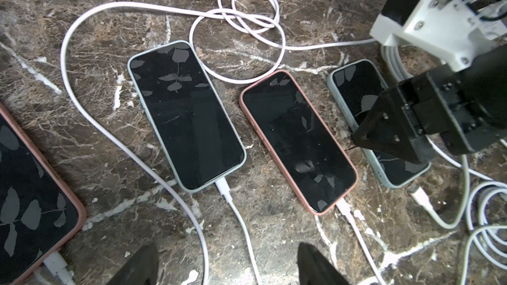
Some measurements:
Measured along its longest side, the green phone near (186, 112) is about 15 centimeters.
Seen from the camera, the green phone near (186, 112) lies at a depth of 21 centimeters.
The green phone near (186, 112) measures 7 centimeters across.
